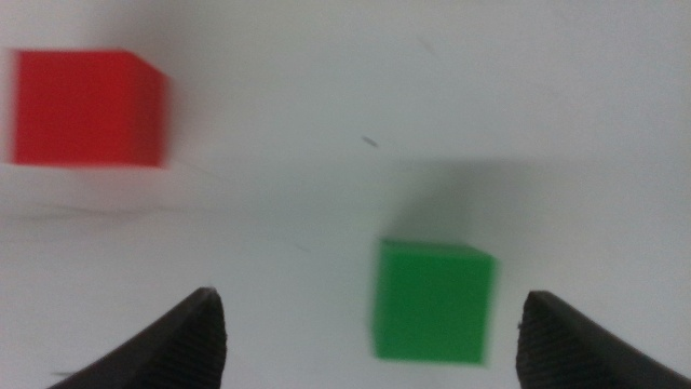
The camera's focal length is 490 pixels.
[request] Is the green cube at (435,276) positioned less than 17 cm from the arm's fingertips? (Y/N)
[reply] Y
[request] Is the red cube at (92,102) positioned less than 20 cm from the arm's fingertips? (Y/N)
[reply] Y
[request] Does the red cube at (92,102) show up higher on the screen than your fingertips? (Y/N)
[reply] Y
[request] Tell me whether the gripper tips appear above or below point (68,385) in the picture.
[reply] above
